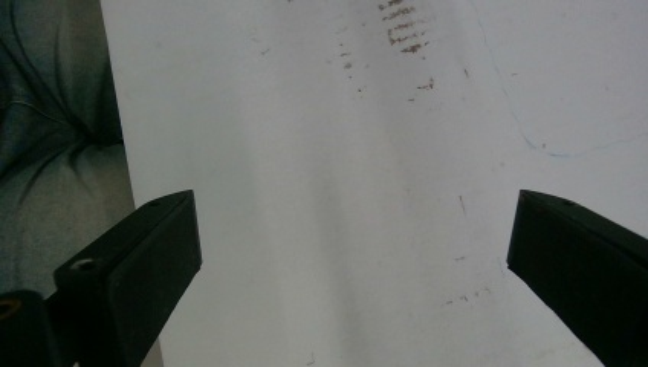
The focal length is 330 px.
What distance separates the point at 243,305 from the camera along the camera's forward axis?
9.24 inches

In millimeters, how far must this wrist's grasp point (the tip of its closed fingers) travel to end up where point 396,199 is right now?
143

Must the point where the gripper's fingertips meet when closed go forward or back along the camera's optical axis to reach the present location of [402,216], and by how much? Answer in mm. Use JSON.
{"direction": "forward", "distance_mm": 134}

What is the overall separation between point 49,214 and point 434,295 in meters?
0.38

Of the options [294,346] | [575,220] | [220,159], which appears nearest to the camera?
[575,220]

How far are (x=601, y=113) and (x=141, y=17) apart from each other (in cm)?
37.9

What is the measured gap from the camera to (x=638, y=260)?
0.200ft

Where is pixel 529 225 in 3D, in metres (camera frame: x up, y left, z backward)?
(-0.011, -0.054, -0.086)

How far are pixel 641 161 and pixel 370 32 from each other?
233 mm

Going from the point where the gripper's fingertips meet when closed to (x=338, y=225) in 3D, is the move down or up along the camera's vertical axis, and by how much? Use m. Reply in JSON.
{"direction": "down", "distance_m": 0.025}

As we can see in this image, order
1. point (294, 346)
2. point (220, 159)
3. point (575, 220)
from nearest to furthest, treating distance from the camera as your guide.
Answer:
point (575, 220) → point (294, 346) → point (220, 159)

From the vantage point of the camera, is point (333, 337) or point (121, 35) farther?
point (121, 35)

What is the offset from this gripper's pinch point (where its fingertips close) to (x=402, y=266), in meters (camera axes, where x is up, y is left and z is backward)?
(-0.054, -0.048, -0.127)

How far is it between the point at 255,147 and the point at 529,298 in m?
0.23

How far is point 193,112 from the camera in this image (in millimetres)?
258

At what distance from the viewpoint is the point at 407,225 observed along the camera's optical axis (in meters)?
0.24

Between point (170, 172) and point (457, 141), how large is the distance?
22.0 cm

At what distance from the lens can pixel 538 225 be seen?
0.08 metres

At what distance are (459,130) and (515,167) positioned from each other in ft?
0.17

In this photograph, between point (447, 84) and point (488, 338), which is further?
point (447, 84)

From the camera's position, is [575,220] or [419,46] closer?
[575,220]

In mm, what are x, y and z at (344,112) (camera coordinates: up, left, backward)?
(55, -16, -259)

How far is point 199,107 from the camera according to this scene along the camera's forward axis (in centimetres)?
25.9

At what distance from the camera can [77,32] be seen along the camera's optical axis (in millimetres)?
391

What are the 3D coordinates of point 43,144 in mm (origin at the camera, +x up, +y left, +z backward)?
(44, 319, -375)

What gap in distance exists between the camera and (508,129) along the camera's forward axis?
25.8cm

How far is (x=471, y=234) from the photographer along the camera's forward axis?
0.24 meters
